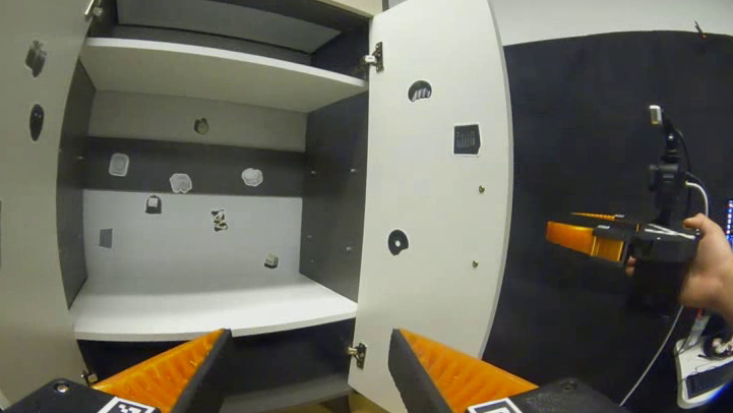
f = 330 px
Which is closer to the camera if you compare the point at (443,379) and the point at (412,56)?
Going with the point at (443,379).
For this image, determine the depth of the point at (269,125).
About 68.1 cm from the camera.
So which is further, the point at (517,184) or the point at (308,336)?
the point at (517,184)
